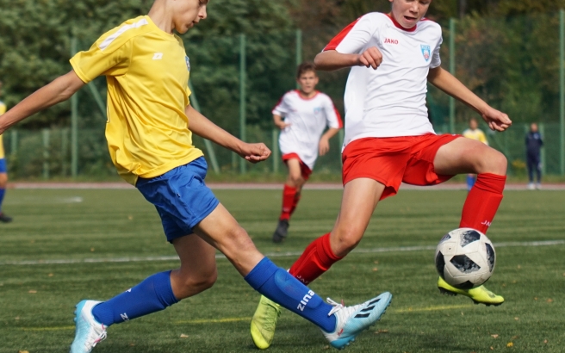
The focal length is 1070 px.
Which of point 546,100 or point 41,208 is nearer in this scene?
point 41,208

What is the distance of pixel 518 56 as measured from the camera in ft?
105

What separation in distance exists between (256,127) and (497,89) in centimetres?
760

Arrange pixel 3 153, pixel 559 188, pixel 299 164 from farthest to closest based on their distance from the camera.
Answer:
pixel 559 188
pixel 3 153
pixel 299 164

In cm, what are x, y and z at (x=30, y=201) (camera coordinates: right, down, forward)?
(-550, 54, 2325)

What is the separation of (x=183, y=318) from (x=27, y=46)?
36.8 metres

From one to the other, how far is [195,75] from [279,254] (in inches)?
987

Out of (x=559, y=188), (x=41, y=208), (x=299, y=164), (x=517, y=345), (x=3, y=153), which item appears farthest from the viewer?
(x=559, y=188)

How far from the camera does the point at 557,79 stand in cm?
3140

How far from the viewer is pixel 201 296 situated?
298 inches

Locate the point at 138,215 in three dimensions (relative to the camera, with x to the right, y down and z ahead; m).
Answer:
(-2.36, 0.64, 17.46)

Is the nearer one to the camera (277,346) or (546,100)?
(277,346)

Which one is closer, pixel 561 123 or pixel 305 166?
pixel 305 166

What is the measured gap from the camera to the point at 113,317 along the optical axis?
518 cm

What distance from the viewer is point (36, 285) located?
8332 millimetres

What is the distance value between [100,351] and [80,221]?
10719 millimetres

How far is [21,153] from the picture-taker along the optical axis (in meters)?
38.9

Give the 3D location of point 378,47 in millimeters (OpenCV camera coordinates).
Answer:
(542, -727, 6063)

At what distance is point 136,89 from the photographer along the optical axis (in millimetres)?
4900

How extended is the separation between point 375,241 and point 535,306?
5189 millimetres

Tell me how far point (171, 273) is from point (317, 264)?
900 mm

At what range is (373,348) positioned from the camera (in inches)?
218

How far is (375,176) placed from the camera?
5.82 metres
